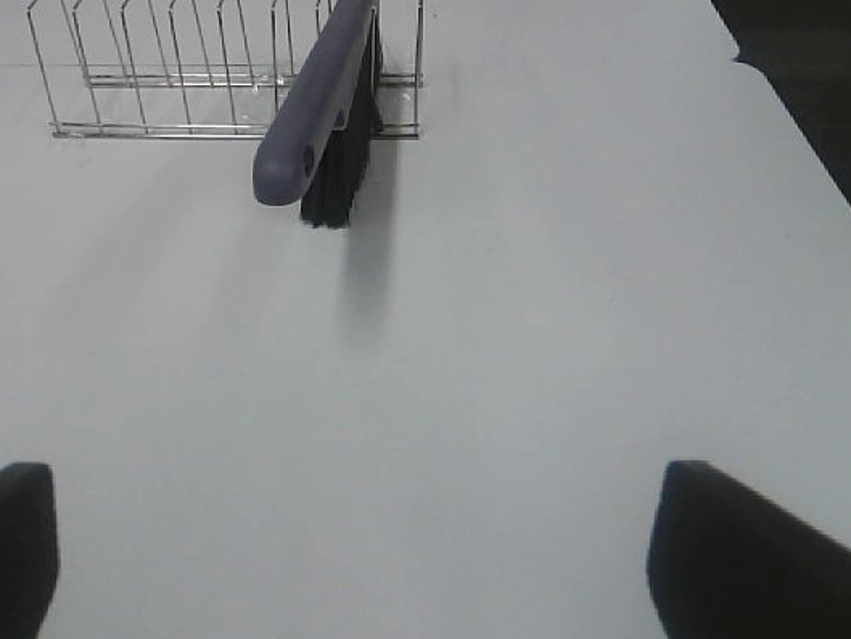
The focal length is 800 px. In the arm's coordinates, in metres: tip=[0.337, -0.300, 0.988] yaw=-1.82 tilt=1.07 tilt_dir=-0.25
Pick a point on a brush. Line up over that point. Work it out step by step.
Brush: pixel (324, 86)
Going straight down, the gripper lands: below the image
Error right in the image ~ -0.010 m
Error up in the image ~ 0.351 m
Image right, in the arm's axes = (cos(yaw), sin(yaw)) = (cos(-1.82), sin(-1.82)) = (-0.247, -0.969)
Image up, in the arm's axes = (-sin(yaw), cos(yaw)) = (0.969, -0.247)
Move = error right * image right + error up * image up = -0.010 * (-0.247, -0.969) + 0.351 * (0.969, -0.247) = (0.343, -0.077) m
Target = tip + move = (0.337, -0.300) + (0.343, -0.077) = (0.680, -0.377) m
Length of the move = sqrt(0.343**2 + (-0.077)**2) = 0.352 m
Lined up before moving (within 0.02 m)? 0.352 >= 0.02, so no
